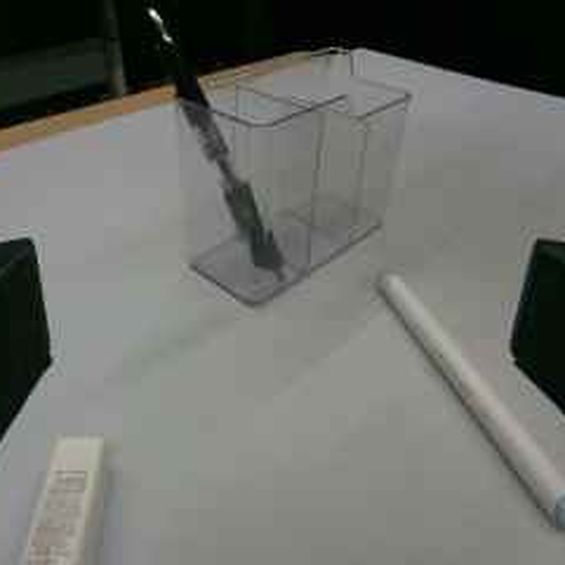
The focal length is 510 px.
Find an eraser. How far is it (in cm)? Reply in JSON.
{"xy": [67, 500], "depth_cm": 17.2}
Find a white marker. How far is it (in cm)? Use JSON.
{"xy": [479, 396], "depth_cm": 21.8}
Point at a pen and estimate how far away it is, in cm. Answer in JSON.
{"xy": [217, 151], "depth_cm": 23.9}
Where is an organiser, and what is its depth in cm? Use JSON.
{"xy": [300, 177], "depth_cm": 24.8}
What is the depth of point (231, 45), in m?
2.490
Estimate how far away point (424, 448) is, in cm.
21.0
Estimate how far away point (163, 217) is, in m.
0.354
